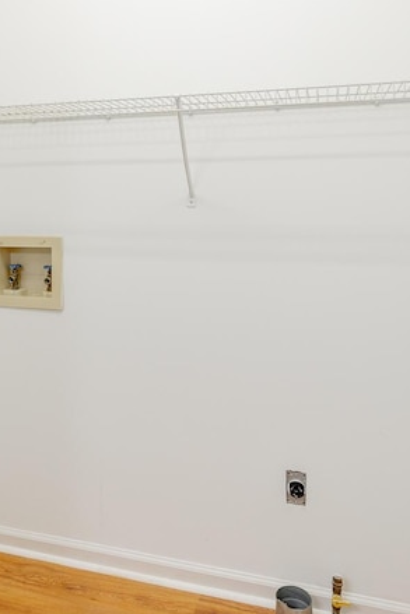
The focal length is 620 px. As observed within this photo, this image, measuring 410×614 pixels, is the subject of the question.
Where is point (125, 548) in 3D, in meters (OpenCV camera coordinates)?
(-0.29, 0.83, 2.36)

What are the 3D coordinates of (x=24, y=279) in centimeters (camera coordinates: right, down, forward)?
(-68, -11, 231)

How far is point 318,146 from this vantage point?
1.98 meters

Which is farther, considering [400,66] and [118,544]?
[118,544]

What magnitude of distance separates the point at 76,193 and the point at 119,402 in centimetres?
75

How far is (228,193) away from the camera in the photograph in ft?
6.77

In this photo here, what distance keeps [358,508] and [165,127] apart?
53.3 inches

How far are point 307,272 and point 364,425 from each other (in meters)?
0.50

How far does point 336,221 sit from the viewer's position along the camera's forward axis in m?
2.02

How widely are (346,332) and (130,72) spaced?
1116 millimetres

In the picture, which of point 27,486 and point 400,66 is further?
point 27,486

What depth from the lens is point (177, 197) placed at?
2096 millimetres

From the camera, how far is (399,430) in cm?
210

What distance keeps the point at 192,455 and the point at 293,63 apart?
1.35 m

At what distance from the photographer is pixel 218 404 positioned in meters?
2.20

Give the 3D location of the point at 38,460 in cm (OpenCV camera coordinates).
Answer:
(-62, 55, 237)

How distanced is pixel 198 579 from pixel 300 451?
1.92 ft

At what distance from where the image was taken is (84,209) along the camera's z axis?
7.10 feet

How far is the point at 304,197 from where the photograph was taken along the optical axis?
2.02 m

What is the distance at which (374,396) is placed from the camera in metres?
2.09

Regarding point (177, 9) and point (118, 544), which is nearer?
point (177, 9)
